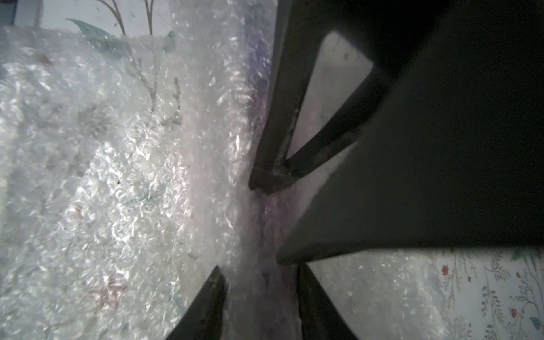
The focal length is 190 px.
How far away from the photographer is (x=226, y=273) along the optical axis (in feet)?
0.259

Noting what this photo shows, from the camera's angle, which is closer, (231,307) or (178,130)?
(231,307)

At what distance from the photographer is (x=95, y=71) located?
121 mm

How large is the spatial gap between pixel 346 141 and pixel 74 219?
0.152 meters

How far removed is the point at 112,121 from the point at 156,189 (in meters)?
0.048

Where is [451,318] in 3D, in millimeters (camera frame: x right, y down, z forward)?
(214, 161, 217)

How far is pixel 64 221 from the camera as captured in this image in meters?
0.111

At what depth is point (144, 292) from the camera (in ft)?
0.395

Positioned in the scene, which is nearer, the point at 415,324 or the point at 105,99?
the point at 105,99

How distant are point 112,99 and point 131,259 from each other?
9.6cm

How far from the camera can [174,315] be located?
12.5 centimetres

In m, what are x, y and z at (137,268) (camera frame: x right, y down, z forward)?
(-0.079, 0.060, 0.120)

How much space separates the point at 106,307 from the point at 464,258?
1.180 ft

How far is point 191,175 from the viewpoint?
135 mm

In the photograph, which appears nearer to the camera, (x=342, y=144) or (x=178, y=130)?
(x=342, y=144)

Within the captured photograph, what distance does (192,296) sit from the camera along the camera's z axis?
5.08 inches

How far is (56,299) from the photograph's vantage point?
0.351ft

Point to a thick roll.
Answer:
[205,147]
